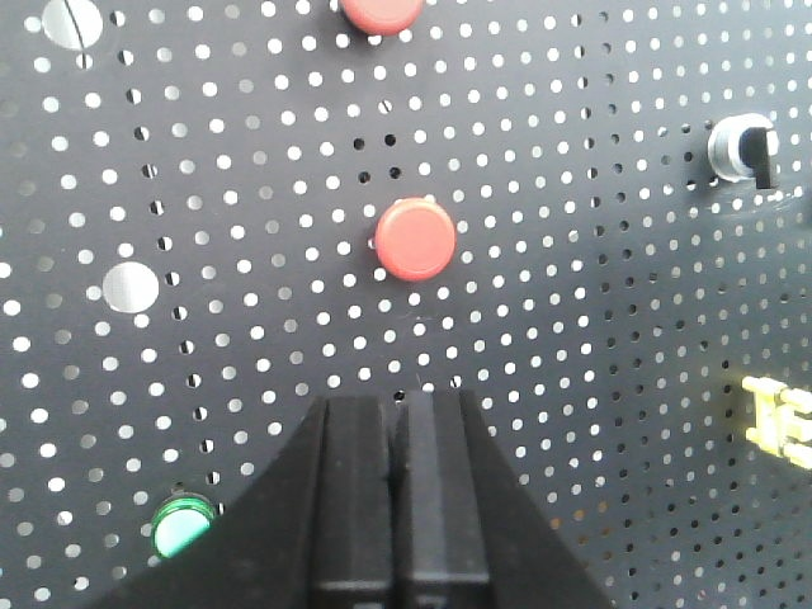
Let me know the depth of the rotary knob. (in inches) Use a full sentence.
The picture puts the rotary knob at a depth of 13.5 inches.
Let me know whether the red button at <416, 240> exceeds 0.8 inches in width.
Yes.
Depth estimate for the red button at <416, 240>, please. (in inches) Tell me briefly.
The red button at <416, 240> sits 11.3 inches from the camera.
The green button at <182, 525> or the yellow switch, which one's closer? Use a full sentence.
The nearer to the camera, of the yellow switch and the green button at <182, 525>, is the green button.
